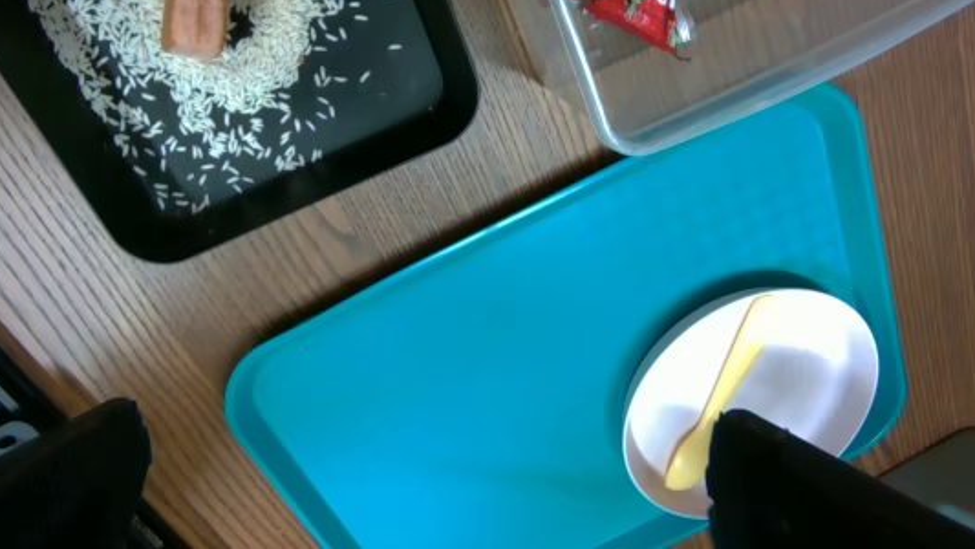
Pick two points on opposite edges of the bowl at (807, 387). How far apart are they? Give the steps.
Physical size ~ 18.7 cm
Opposite edges: (623, 449), (872, 333)
Apparent size = sqrt((872 - 623)**2 + (449 - 333)**2) = 275 px
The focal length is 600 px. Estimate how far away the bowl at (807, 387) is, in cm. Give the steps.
Distance = focal length * physical size / apparent size = 600 * 18.7 / 275 = 40.8 cm
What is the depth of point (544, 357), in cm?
38.3
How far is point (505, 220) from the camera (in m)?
0.334
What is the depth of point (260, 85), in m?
0.296
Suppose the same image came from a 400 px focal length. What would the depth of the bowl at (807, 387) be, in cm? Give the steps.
Distance = focal length * physical size / apparent size = 400 * 18.7 / 275 = 27.2 cm
